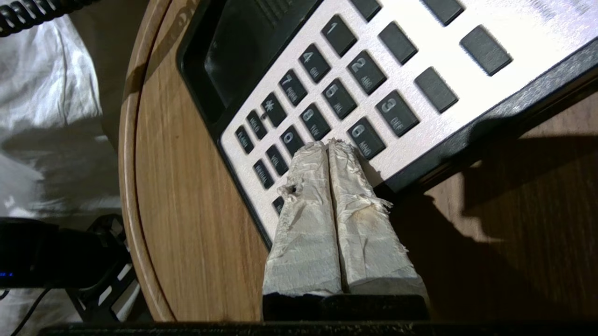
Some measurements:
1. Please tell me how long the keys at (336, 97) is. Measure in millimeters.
16 millimeters.
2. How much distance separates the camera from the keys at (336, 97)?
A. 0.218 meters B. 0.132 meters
B.
